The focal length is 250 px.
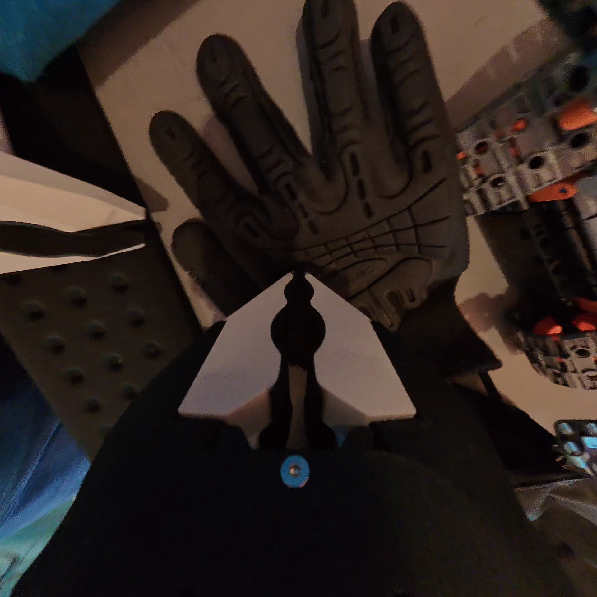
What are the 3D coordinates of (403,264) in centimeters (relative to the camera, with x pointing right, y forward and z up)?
(5.6, 13.3, 1.8)

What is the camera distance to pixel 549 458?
126 mm

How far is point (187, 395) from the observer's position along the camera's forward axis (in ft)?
0.223

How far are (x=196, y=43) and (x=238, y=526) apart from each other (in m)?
0.196

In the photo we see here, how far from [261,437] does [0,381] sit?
0.869ft

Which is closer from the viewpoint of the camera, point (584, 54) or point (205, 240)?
point (584, 54)

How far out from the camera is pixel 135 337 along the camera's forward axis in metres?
0.148

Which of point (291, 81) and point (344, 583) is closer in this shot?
point (344, 583)

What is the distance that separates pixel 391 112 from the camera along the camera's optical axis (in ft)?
0.374

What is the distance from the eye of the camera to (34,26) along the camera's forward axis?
89 millimetres

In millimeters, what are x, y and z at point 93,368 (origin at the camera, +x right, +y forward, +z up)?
(-123, 149, -42)

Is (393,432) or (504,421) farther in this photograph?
(504,421)

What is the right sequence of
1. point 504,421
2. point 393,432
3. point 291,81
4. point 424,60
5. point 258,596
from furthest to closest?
point 504,421, point 291,81, point 424,60, point 393,432, point 258,596

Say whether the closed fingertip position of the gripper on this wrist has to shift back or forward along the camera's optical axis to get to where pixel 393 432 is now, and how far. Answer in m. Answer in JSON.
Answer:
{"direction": "back", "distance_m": 0.092}

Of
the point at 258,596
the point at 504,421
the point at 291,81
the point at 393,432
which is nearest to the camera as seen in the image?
the point at 258,596

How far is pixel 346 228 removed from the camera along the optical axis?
126 mm

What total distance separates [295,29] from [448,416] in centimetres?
18.4

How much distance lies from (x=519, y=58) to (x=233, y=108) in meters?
0.152

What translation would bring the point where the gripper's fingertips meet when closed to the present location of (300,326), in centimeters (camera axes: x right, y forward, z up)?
(0.1, -0.9, -3.1)

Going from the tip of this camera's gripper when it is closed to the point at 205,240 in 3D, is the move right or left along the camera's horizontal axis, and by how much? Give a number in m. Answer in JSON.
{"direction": "left", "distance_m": 0.052}

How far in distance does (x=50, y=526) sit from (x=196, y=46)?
2.714 meters

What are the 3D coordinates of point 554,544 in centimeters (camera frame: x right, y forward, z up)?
(14.5, 14.2, -13.9)

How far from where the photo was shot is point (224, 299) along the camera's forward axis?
14.6cm

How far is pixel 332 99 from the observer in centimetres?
11.1

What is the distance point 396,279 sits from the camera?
0.136 meters

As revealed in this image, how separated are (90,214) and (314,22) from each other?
124 millimetres

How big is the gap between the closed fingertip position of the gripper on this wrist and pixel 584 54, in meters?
0.124
